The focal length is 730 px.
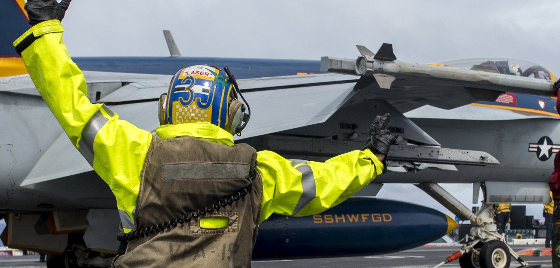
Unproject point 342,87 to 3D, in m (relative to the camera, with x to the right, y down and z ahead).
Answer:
(0.77, -0.58, 9.00)

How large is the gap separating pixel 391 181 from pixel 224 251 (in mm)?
9491

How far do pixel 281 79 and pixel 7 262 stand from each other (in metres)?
11.1

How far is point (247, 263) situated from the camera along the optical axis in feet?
8.29

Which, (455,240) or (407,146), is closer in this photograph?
(407,146)

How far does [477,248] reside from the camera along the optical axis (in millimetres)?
12373

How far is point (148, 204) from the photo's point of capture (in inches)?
94.3

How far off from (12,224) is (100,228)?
2.18 meters

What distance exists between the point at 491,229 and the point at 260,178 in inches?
406

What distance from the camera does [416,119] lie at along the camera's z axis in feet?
34.9

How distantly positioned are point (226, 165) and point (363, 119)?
737 cm

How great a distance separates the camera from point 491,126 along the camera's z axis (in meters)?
11.4

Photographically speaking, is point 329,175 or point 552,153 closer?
point 329,175

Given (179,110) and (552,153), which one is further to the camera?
(552,153)

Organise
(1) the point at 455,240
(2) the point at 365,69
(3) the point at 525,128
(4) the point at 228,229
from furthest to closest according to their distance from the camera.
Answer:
(1) the point at 455,240 → (3) the point at 525,128 → (2) the point at 365,69 → (4) the point at 228,229

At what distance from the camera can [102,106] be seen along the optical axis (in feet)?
8.77

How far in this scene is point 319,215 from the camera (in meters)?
9.84

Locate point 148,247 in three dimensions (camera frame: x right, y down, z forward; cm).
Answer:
(-42, 37, 239)

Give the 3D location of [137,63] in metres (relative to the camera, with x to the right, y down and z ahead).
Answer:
(-2.28, -1.13, 11.83)

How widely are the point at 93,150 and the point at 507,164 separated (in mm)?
10160

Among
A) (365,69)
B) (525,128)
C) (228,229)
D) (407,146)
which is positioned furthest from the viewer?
(525,128)

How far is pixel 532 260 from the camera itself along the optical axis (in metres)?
17.4

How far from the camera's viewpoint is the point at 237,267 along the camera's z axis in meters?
2.49
